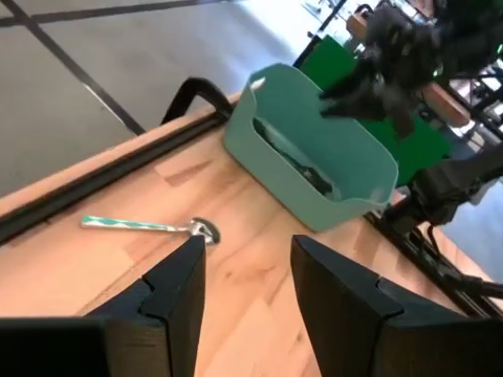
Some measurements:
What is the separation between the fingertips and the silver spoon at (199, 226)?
34.5 cm.
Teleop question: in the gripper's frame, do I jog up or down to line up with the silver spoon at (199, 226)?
Down.
